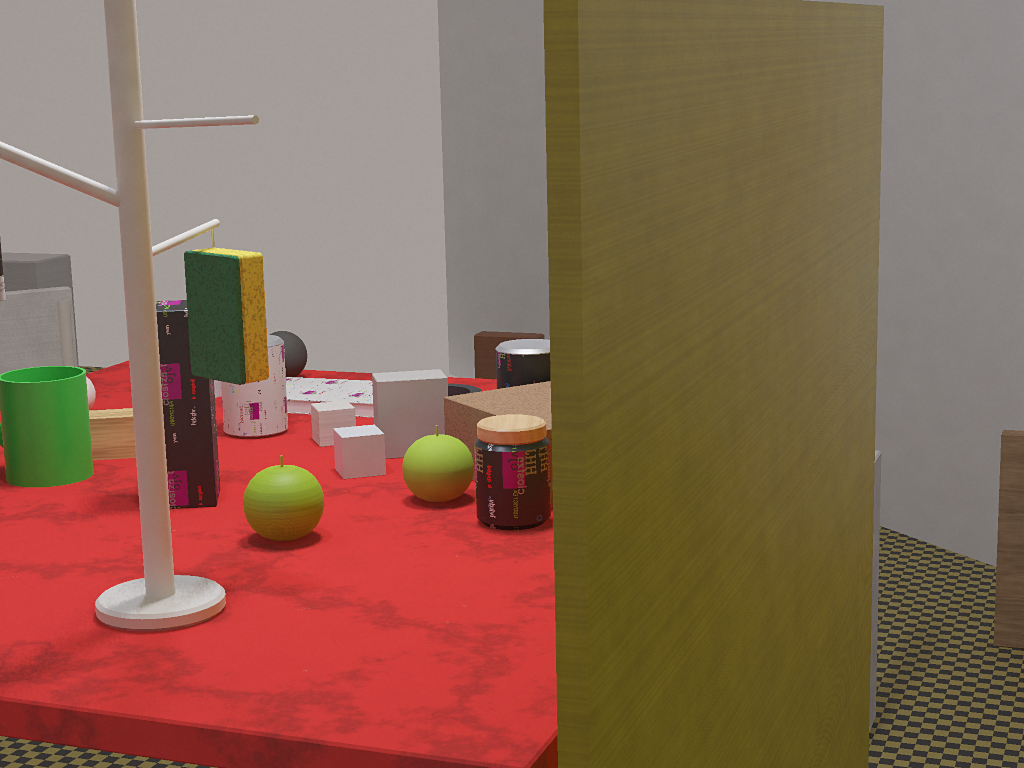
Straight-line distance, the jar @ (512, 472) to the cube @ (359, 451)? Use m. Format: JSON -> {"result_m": 0.26}
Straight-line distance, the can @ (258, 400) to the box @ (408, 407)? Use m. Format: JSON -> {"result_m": 0.20}
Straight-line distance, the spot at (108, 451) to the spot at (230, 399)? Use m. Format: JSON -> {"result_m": 0.15}
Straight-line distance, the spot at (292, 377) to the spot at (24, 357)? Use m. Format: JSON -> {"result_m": 1.80}
